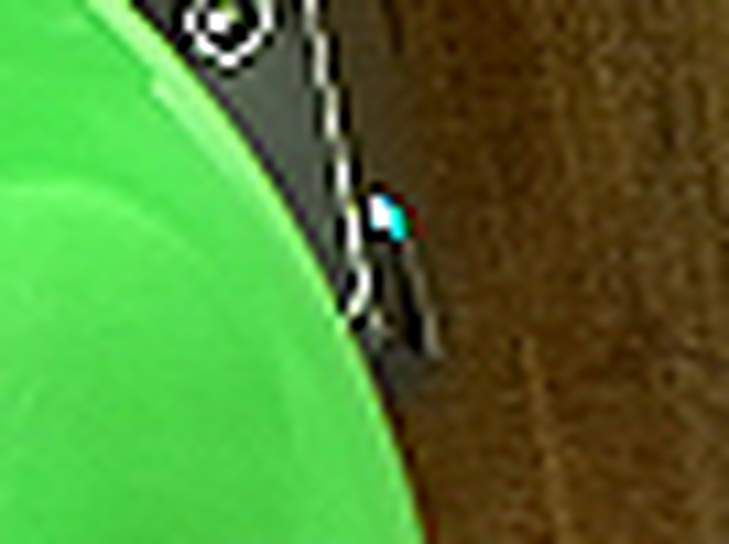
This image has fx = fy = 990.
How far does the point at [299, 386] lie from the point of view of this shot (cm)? Around 12.7 centimetres
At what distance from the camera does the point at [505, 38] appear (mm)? Around 879 millimetres
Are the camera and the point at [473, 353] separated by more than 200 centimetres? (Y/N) N
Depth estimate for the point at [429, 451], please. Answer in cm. Around 96.2 centimetres
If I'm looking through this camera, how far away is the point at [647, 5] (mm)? Around 849 millimetres
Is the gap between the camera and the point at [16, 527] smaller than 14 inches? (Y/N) Y
